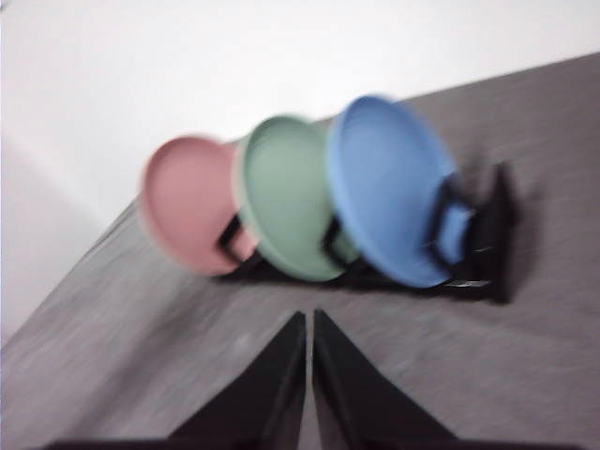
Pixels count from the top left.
Relative to the camera, pixel (270, 103) sits at a depth of 91.4 cm.
The camera is separated from pixel (269, 379) by 8.4 cm.
Of pixel (134, 437) and pixel (392, 238), the one sitting further away is pixel (134, 437).
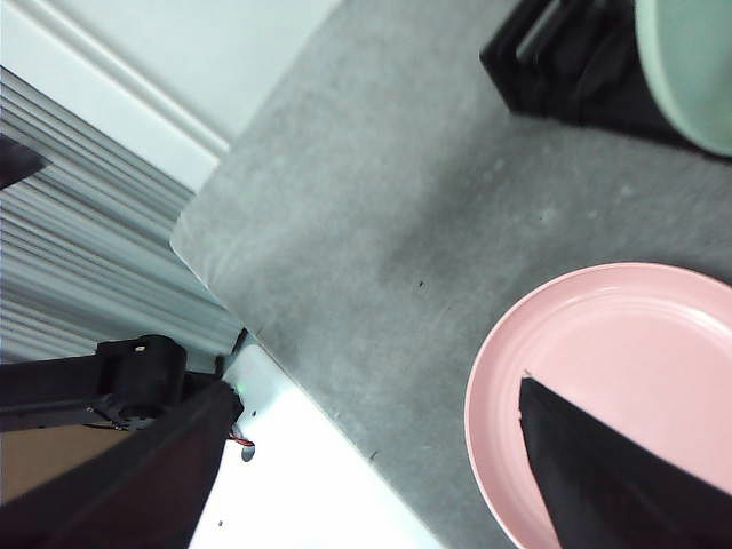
Relative to the camera, pixel (414, 72) sits at a depth of 63.2 cm.
The camera is separated from pixel (557, 283) by 37.2 cm.
Of pixel (315, 426) and pixel (653, 110), the one sitting further away is pixel (315, 426).
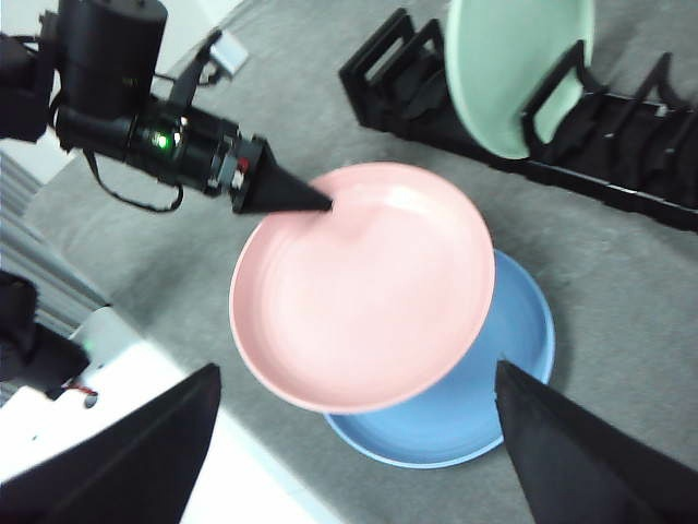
Relative to the camera, pixel (295, 237) sits at a depth of 41.4 cm.
The camera is separated from pixel (504, 88) by 45.0 cm.
Of pixel (167, 423) and pixel (207, 495), the one sitting further away is pixel (207, 495).
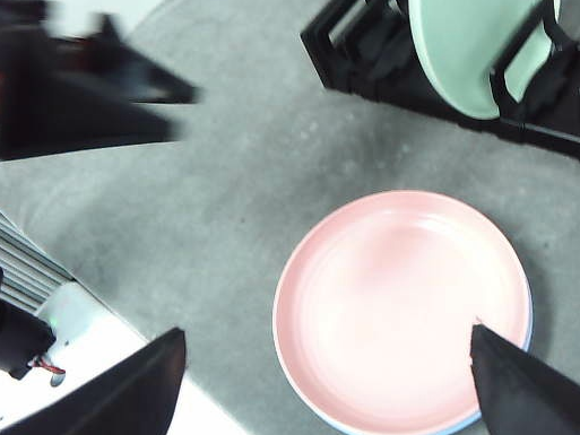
Relative to the camera, pixel (11, 260) sits at a depth of 162.4 cm.
The camera is separated from pixel (278, 331) by 42.3 cm.
Of pixel (259, 118) and pixel (432, 89), the one sitting further away is pixel (259, 118).
